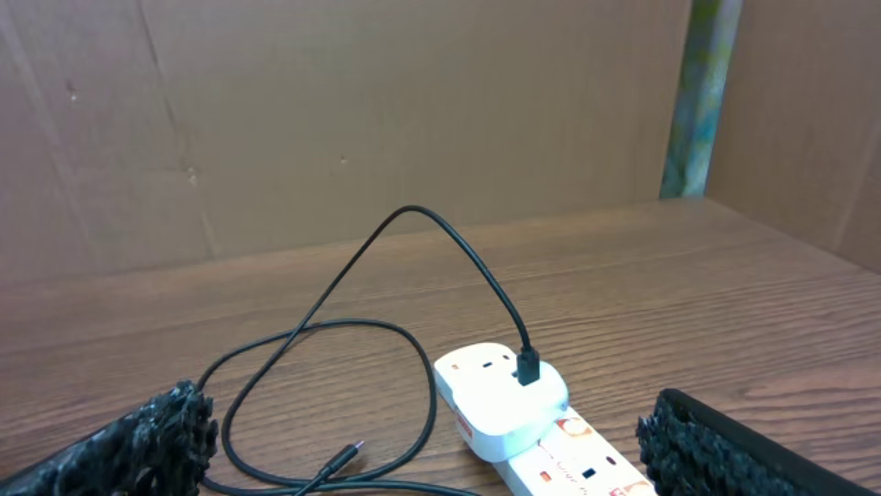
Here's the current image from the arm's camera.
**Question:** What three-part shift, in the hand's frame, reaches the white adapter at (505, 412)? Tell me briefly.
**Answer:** About 3.9 cm right, 12.4 cm down and 12.4 cm forward.

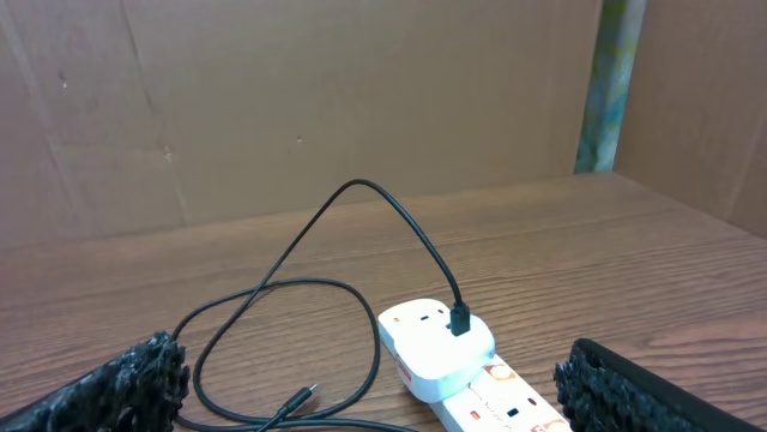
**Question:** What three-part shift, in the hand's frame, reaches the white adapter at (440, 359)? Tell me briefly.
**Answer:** About 3.9 cm right, 12.3 cm down and 12.3 cm forward.

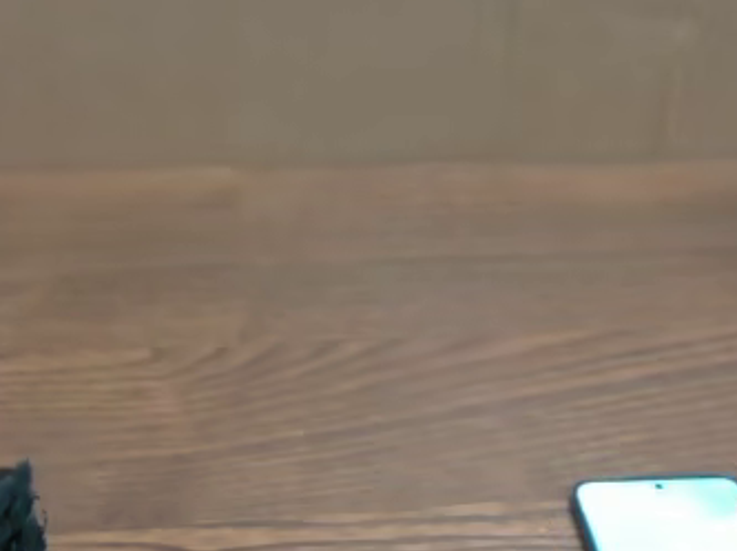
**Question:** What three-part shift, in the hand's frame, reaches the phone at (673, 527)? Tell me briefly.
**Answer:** About 12.0 cm right, 15.7 cm down and 14.4 cm forward.

